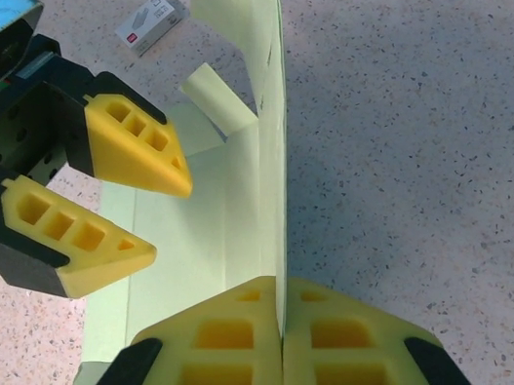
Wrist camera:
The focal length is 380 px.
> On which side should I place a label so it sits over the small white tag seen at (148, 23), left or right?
left
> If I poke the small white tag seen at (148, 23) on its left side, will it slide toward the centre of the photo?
yes
